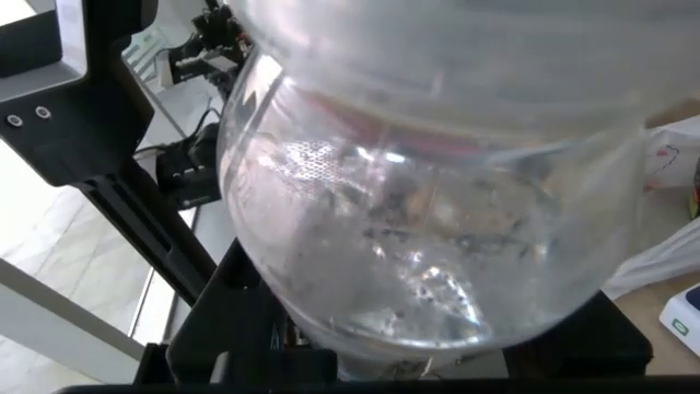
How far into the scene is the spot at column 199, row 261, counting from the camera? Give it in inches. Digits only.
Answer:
13.0
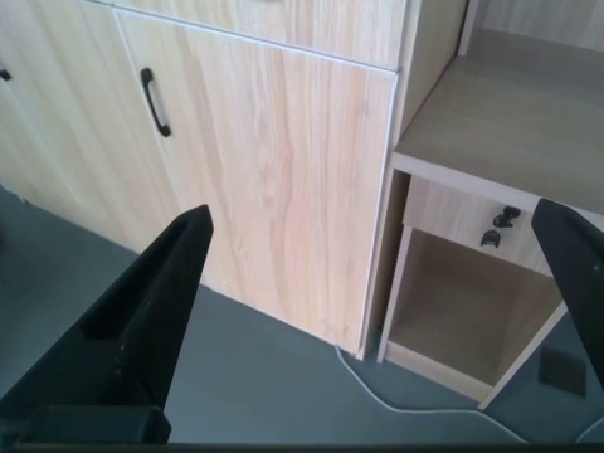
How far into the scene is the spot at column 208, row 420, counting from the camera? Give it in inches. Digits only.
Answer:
37.1
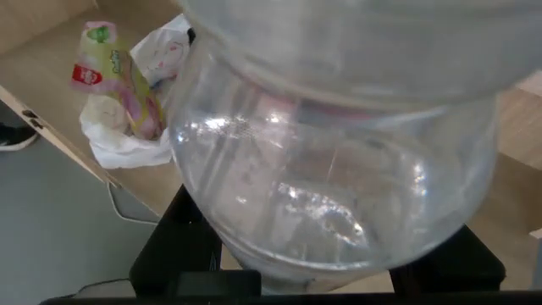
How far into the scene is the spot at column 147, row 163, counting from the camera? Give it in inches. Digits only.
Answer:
19.6
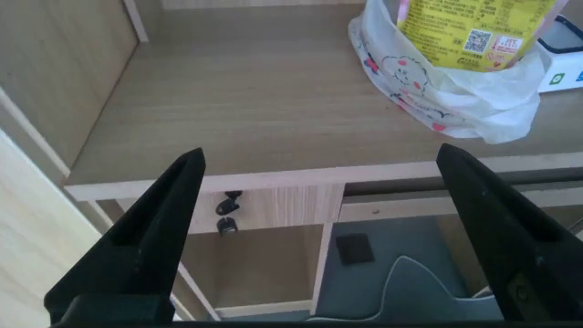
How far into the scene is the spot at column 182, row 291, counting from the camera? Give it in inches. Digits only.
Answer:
24.1
